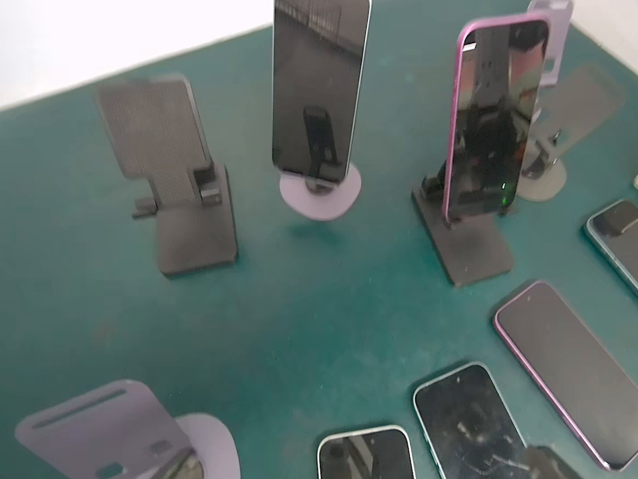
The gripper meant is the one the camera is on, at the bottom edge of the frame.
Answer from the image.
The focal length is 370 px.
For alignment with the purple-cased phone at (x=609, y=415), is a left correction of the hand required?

no

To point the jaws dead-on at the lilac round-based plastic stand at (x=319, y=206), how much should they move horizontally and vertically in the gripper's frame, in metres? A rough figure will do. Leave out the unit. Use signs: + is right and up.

(-0.04, -0.04)

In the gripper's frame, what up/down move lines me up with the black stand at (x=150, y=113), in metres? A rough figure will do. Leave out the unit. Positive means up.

0.05

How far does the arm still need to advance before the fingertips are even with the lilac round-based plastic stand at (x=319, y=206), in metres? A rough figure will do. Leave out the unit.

0.31

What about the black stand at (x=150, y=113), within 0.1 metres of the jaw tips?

no

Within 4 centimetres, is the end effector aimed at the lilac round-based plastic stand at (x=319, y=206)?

no

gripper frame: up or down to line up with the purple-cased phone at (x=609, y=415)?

down

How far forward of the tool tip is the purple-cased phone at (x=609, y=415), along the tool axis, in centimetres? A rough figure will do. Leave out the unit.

16

